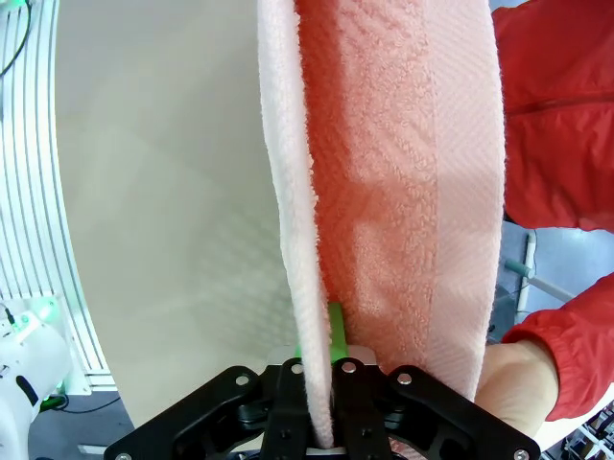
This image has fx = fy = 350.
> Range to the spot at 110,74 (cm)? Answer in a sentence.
From the lens, the spot at 110,74 is about 37.3 cm away.
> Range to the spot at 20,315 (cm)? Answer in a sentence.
From the lens, the spot at 20,315 is about 52.0 cm away.
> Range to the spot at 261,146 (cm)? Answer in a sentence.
From the lens, the spot at 261,146 is about 44.2 cm away.
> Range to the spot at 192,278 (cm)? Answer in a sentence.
From the lens, the spot at 192,278 is about 46.5 cm away.
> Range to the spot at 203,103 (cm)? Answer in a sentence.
From the lens, the spot at 203,103 is about 41.2 cm away.
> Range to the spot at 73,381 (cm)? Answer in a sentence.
From the lens, the spot at 73,381 is about 59.1 cm away.
